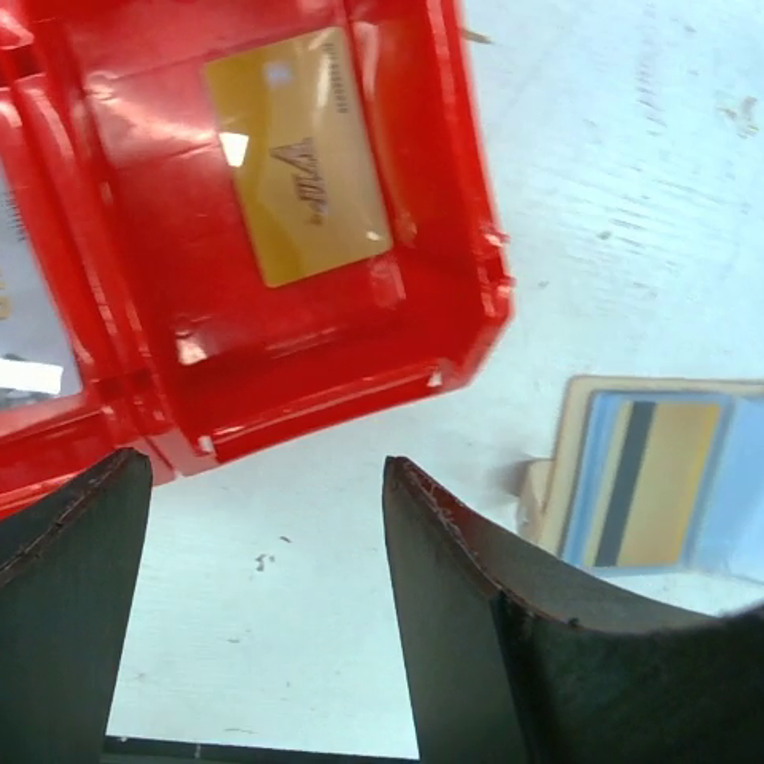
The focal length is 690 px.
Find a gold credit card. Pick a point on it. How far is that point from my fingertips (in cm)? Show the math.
Where the fingertips would meet: at (262, 469), depth ≈ 14.9 cm
Gold credit card: at (282, 86), depth ≈ 25.5 cm
Forward = object depth − fingertip depth = 25.5 − 14.9 = 10.6 cm
Right of the fingertips ≈ 0.4 cm
Down from the fingertips ≈ -13.0 cm
Total distance = √(forward² + right² + down²) = √(10.6² + 0.4² + (-13.0)²) = 16.8 cm
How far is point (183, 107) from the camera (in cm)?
25.4
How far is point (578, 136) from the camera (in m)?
0.282
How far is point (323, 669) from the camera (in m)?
0.347
